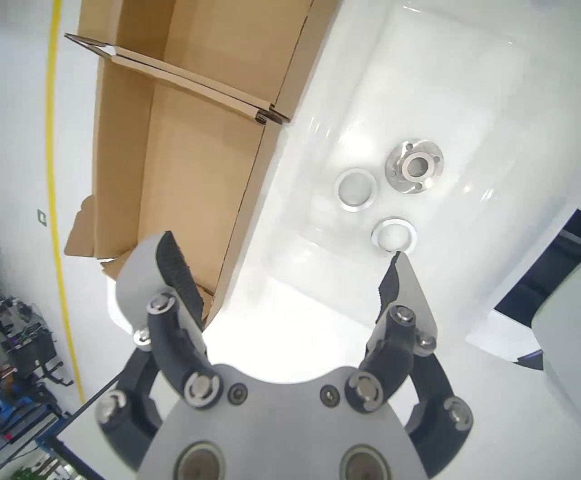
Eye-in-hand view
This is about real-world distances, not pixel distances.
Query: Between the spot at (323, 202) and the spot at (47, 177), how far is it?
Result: 220.6 cm.
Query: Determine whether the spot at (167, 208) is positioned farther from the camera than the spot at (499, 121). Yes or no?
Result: Yes.
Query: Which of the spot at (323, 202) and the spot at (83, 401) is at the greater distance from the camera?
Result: The spot at (83, 401).
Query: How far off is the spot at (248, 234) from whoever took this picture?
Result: 32.0 cm.
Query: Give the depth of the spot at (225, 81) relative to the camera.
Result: 26.3 cm.
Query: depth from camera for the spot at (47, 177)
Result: 148.1 cm.
